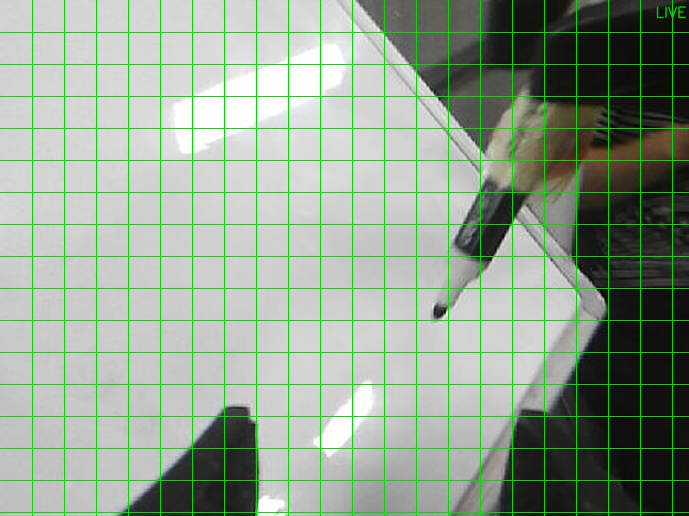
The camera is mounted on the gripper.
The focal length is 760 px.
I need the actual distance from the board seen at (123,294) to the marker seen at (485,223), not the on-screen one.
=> About 7.0 in.
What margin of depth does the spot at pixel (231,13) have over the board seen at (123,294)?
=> About 5.4 in.
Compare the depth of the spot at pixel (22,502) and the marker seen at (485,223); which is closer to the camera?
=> The marker seen at (485,223).
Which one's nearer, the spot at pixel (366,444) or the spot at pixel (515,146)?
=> The spot at pixel (515,146).
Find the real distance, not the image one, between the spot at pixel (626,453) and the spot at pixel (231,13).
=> About 30.2 in.
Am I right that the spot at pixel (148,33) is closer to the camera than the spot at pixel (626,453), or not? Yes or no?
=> Yes.
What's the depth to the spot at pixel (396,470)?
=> About 14.9 in.
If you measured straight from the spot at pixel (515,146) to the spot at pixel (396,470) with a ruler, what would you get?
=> About 8.3 in.
